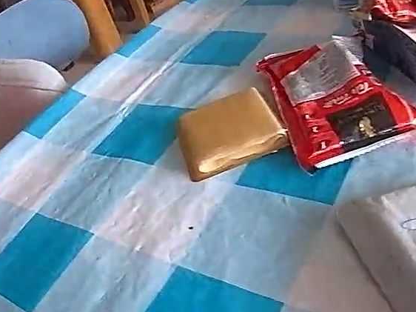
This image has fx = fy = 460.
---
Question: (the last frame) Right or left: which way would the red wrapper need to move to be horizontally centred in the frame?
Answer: left

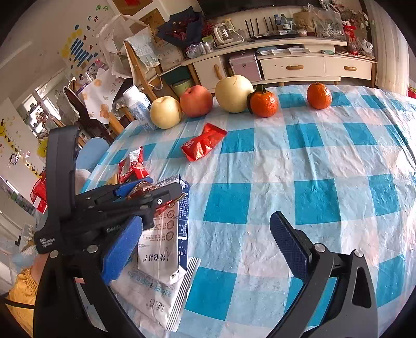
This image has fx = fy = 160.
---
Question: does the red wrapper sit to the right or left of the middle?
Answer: left

